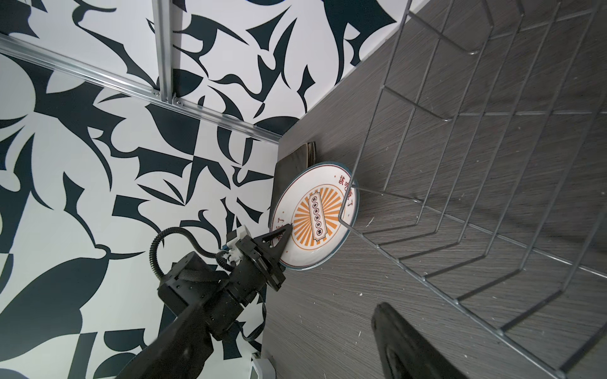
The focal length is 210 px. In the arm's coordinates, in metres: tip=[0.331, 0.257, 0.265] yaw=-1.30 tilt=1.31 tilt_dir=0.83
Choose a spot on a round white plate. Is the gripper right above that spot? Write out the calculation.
Round white plate: at (308, 206)
Spot straight below the gripper: (530, 313)
Error right in the image ~ -0.232 m
Error up in the image ~ 0.181 m
Image right, in the arm's axes = (cos(yaw), sin(yaw)) = (cos(-1.30), sin(-1.30)) = (0.267, -0.964)
Image up, in the arm's axes = (-sin(yaw), cos(yaw)) = (0.964, 0.267)
Move = error right * image right + error up * image up = -0.232 * (0.267, -0.964) + 0.181 * (0.964, 0.267) = (0.113, 0.272) m
New position = tip + move = (0.331, 0.257) + (0.113, 0.272) = (0.444, 0.529) m
Length of the move = sqrt(0.113**2 + 0.272**2) = 0.295 m
Lined up (within 0.02 m)? 0.295 >= 0.02, so no
